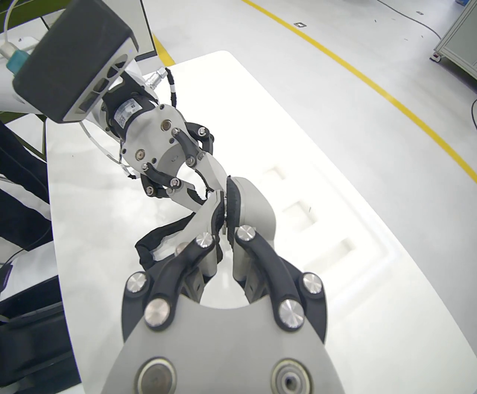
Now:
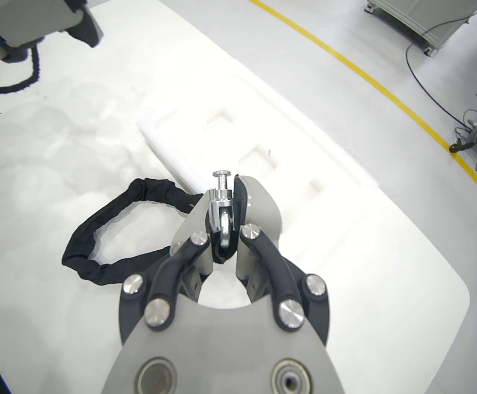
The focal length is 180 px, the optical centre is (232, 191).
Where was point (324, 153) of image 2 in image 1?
[359, 216]
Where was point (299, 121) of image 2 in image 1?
[340, 184]
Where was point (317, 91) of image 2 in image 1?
[368, 136]
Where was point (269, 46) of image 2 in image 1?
[325, 88]
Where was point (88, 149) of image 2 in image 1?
hidden
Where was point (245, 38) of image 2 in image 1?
[302, 79]
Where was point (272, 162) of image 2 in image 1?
[310, 217]
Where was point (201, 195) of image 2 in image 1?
hidden
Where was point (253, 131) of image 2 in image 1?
[299, 187]
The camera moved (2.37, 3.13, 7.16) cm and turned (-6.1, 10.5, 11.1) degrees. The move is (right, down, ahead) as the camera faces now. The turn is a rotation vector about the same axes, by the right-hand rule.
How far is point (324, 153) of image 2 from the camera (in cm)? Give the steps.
Same point in image 1: (359, 216)
Lens distortion: too large to triangulate
Estimated depth ~ 27.4 cm
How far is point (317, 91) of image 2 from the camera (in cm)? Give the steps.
Same point in image 1: (368, 136)
Lens distortion: too large to triangulate
Estimated depth ~ 125.1 cm
